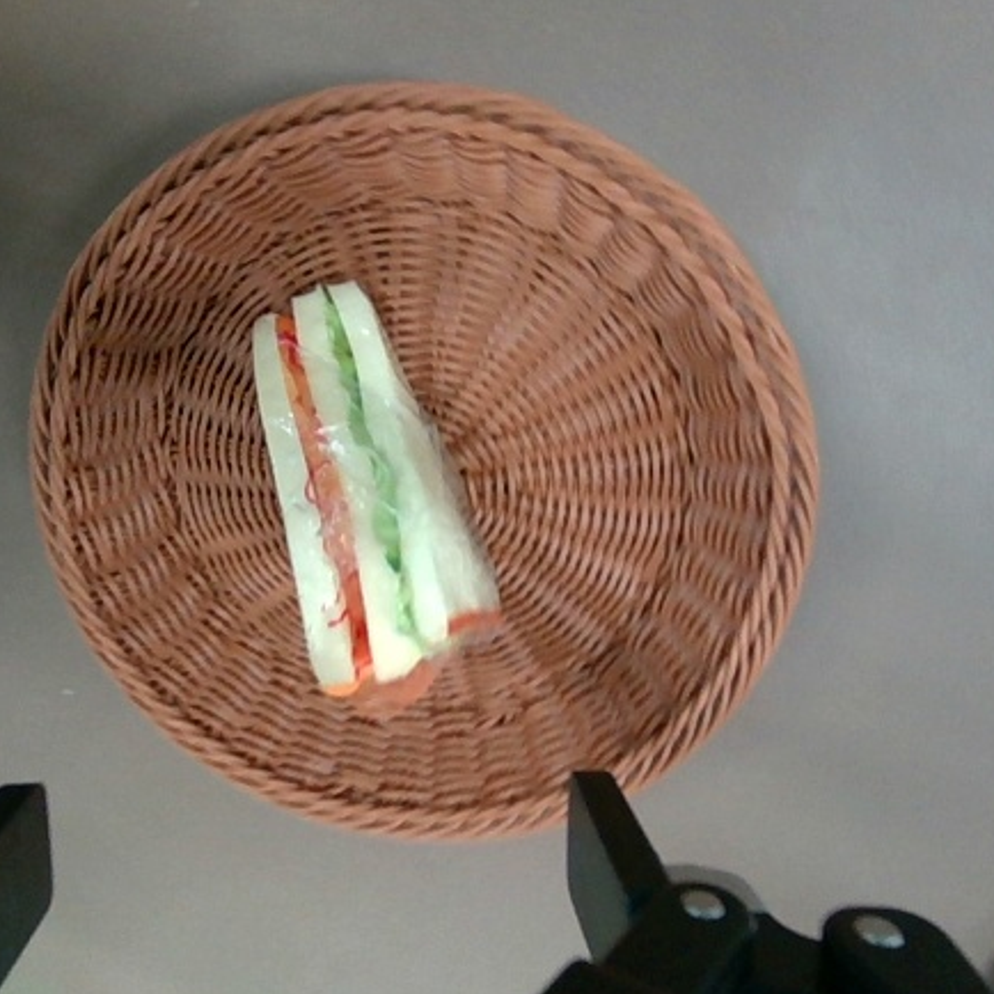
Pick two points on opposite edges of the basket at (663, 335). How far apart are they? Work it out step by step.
True size ≈ 28.7 cm
Edges: (69, 602), (774, 316)
Apparent size = √((774 − 69)² + (602 − 316)²) = 761 px
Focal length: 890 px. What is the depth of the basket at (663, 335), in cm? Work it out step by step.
Distance from the camera = focal length × true size / apparent size = 890 × 28.7 / 761 = 33.6 cm
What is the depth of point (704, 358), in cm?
32.0
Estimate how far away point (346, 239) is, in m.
0.343
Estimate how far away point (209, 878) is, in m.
0.469
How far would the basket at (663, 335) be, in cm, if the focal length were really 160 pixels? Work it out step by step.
Distance from the camera = focal length × true size / apparent size = 160 × 28.7 / 761 = 6.0 cm
